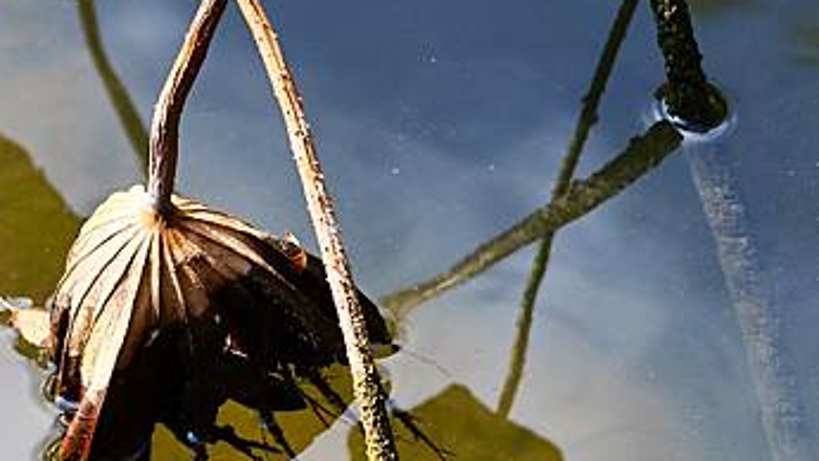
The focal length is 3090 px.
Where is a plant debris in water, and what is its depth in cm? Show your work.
Position in the image: (183, 331)
Endpoints: (22, 336), (369, 302)
Size in pixels = sqrt((369 - 22)**2 + (336 - 302)**2) = 349 px
Real size ~ 11.5 cm
Depth = focal length * real size / size in pixels = 3090 * 11.5 / 349 = 101.8 cm
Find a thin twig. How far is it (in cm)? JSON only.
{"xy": [354, 343], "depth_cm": 90.7}
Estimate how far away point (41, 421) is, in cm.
111.3
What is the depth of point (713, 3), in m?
1.226
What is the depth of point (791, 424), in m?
1.085
